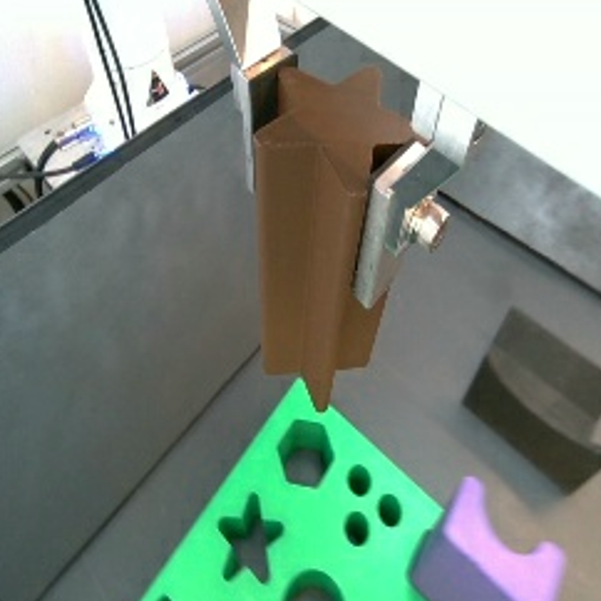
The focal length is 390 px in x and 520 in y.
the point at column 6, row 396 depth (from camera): 32.8 cm
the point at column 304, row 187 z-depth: 12.7 cm
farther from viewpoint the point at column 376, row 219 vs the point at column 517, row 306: The point at column 517, row 306
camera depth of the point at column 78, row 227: 36.4 cm
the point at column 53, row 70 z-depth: 70.3 cm
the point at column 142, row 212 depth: 39.9 cm
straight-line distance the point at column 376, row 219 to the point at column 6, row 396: 36.1 cm
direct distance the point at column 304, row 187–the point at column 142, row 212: 32.0 cm
